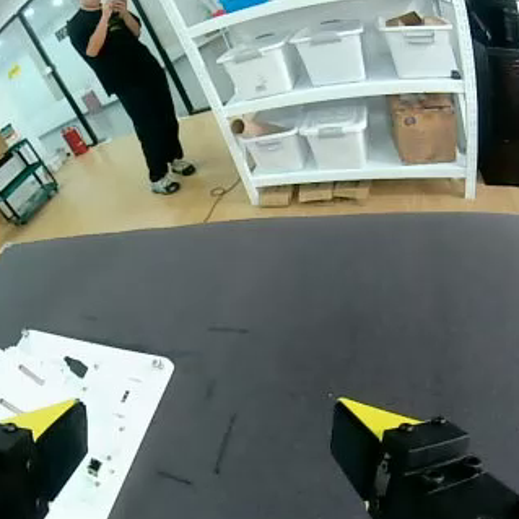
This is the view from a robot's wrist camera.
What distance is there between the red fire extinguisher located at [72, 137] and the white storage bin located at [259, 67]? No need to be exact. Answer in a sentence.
My estimate is 290 centimetres.
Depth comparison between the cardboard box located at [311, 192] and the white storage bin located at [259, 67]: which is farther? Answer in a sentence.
The cardboard box, it's more distant.
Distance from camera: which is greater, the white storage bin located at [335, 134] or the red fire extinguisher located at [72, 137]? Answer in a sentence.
The red fire extinguisher is further.
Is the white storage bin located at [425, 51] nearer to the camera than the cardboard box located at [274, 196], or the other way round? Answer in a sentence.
That's the white storage bin.
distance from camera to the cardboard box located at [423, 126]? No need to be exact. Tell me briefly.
110 centimetres, roughly.
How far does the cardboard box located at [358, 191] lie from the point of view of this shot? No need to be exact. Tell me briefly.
Maybe 142 centimetres.
